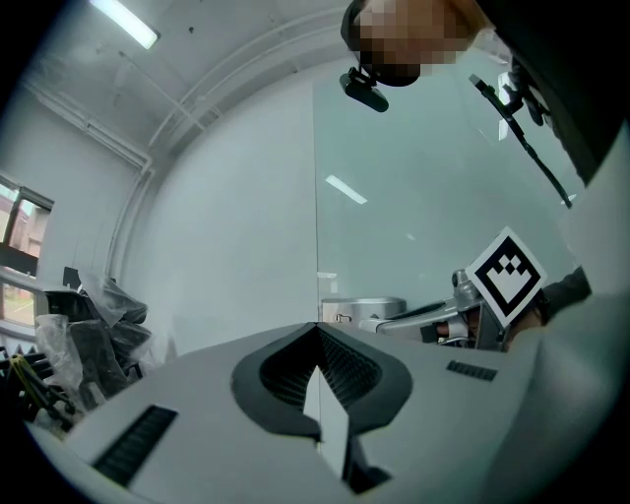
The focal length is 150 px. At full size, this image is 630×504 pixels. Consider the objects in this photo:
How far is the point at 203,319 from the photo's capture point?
1.940 ft
